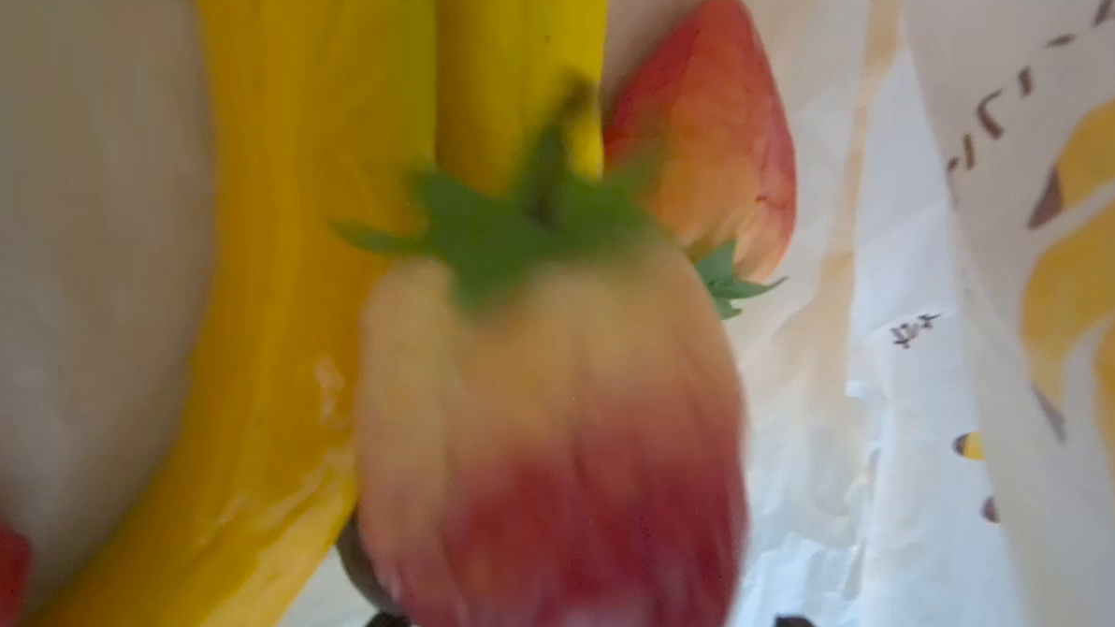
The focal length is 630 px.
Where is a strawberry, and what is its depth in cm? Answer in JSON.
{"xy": [531, 575], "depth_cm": 6.7}
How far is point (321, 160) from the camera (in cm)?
8.2
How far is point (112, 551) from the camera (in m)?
0.099
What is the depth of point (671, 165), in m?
0.138
